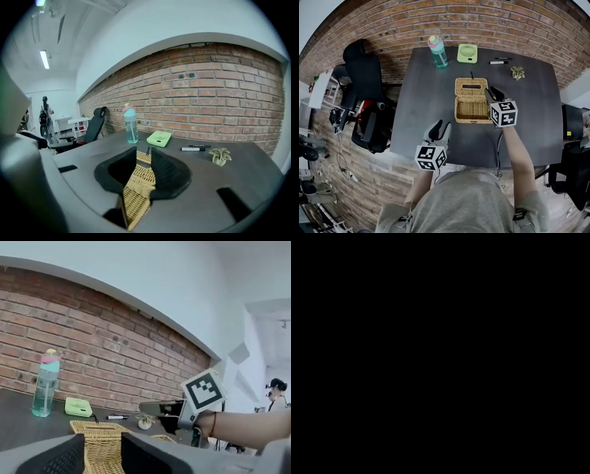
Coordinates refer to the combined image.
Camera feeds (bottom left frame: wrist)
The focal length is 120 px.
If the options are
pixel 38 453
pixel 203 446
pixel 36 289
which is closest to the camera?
pixel 38 453

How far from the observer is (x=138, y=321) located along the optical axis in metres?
0.84

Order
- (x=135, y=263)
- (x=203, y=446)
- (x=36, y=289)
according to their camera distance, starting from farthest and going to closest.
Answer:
1. (x=135, y=263)
2. (x=36, y=289)
3. (x=203, y=446)

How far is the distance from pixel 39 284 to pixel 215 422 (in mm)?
928

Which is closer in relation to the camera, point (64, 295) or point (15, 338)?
point (15, 338)

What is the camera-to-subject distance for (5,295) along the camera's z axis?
349 millimetres

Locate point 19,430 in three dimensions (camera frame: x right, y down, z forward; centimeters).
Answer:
(-36.5, 21.6, 19.0)

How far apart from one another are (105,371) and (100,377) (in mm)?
53

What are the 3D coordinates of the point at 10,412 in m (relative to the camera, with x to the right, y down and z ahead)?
(-0.477, 0.194, 0.233)

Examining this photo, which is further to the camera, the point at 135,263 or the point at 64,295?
the point at 135,263

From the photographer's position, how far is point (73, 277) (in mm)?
514

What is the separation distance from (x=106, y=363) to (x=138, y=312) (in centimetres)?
42.1

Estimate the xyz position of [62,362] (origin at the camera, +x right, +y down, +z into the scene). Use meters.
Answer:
(-0.445, 0.018, 0.553)

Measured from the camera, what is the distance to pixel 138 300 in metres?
0.69

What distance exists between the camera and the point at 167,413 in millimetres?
249

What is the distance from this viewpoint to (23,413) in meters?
0.28

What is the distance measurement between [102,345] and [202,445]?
2.170ft

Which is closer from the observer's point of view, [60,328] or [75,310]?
[60,328]

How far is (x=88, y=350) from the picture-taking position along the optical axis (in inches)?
25.35

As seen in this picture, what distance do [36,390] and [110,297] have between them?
671 millimetres

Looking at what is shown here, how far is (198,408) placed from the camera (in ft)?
0.68

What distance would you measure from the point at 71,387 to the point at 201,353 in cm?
124.8

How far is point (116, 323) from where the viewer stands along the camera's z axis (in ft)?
2.44
